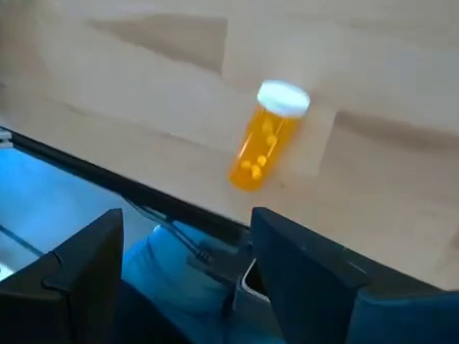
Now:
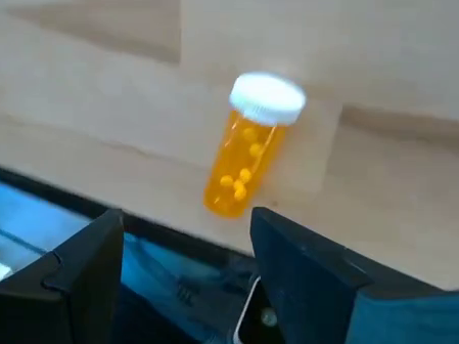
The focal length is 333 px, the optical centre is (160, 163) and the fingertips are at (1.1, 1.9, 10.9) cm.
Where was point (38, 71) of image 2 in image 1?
[104, 70]
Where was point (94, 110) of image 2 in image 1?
[146, 104]
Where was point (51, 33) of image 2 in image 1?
[122, 42]
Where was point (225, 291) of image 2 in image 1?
[238, 254]
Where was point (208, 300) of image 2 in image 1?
[221, 261]
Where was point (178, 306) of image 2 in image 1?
[197, 263]
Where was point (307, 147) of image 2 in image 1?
[309, 141]
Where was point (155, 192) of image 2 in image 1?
[187, 175]
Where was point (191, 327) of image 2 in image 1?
[208, 279]
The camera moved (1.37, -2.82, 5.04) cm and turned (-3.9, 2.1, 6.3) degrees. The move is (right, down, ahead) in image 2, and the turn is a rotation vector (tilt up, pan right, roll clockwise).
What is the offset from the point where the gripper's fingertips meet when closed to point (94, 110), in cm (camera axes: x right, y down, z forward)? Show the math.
In image 1: (146, 104)
Lens distortion: small
With the camera's turn undone = (146, 104) rotated by (3.9, -2.1, -6.3) degrees = (126, 83)
Disparity in x = 126 - 94 = 32 px
Pixels from centre = 126 - 160 = -34 px
Depth = (focal length * move right - pixels from centre * move ahead) / disparity = (333 * 1.37 - (-34) * 5.04) / 32 = (456.21 - (-171.36)) / 32 = 627.57 / 32 = 19.6 cm
Right of the camera = (x - centre x) * depth / focal length = (94 - 160) * 19.6 / 333 = -3.9 cm
Down from the camera = (y - centre y) * depth / focal length = (110 - 163) * 19.6 / 333 = -3.1 cm
From the fingertips = (right, down, depth) - fingertips = (-3.9, -3.1, 19.6) - (1.1, 1.9, 10.9) = (-5.0, -5.0, 8.7) cm
Between the fingers? no
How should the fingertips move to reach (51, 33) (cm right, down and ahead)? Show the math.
In image 1: (122, 42)
Lens distortion: small
With the camera's turn undone = (122, 42) rotated by (3.9, -2.1, -6.3) degrees = (94, 21)
Disparity in x = 94 - 51 = 43 px
Pixels from centre = 94 - 160 = -66 px
Depth = (focal length * move right - pixels from centre * move ahead) / disparity = (333 * 1.37 - (-66) * 5.04) / 43 = (456.21 - (-332.64)) / 43 = 788.85 / 43 = 18.3 cm
Right of the camera = (x - centre x) * depth / focal length = (51 - 160) * 18.3 / 333 = -6.0 cm
Down from the camera = (y - centre y) * depth / focal length = (33 - 163) * 18.3 / 333 = -7.1 cm
From the fingertips = (right, down, depth) - fingertips = (-6.0, -7.1, 18.3) - (1.1, 1.9, 10.9) = (-7.1, -9.0, 7.4) cm
Between the fingers? no
